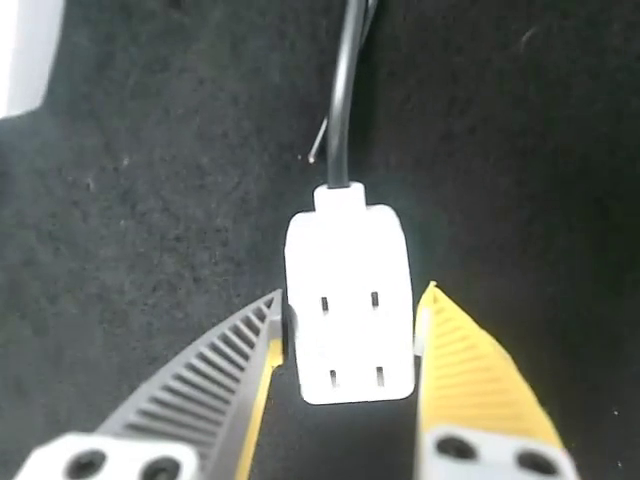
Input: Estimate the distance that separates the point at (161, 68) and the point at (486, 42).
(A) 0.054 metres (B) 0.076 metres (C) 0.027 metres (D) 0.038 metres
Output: (B) 0.076 metres
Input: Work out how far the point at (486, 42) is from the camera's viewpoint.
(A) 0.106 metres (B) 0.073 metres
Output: (A) 0.106 metres
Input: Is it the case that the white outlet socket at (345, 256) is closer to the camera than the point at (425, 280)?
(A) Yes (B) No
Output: (A) Yes
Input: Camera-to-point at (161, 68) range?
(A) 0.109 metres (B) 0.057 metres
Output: (A) 0.109 metres
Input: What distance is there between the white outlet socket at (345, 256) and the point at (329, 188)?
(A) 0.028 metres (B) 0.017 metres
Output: (B) 0.017 metres
